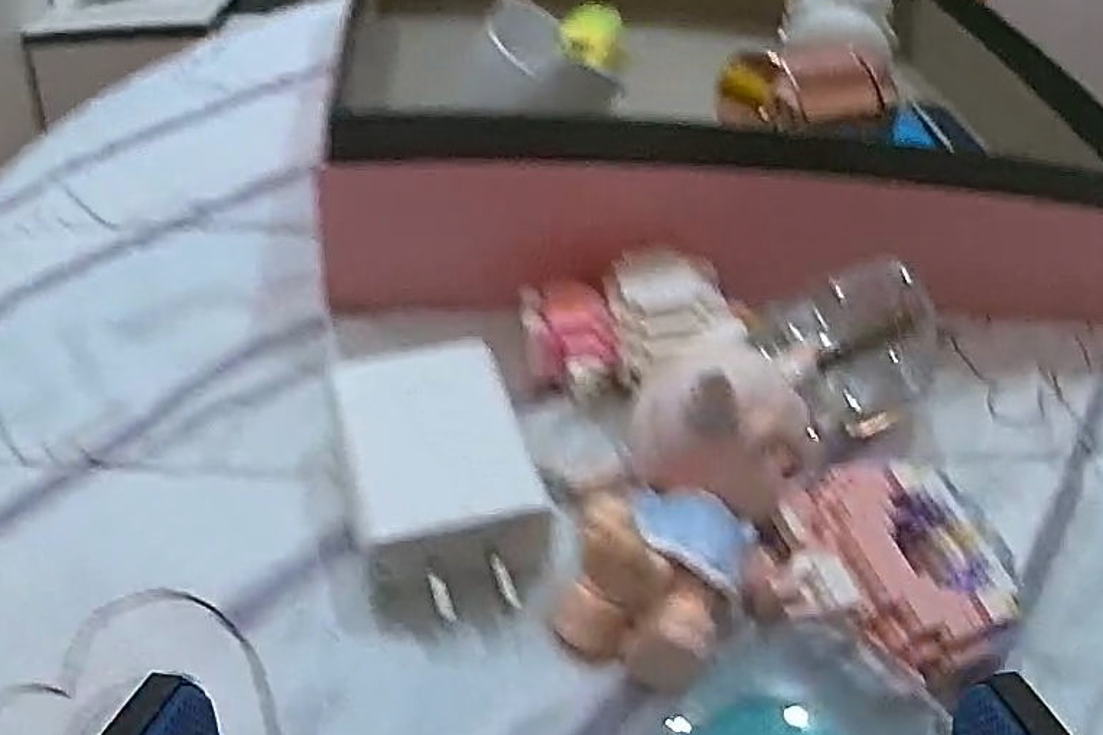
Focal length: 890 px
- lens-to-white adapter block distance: 6.8 inches.
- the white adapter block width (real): 1.5 inches.
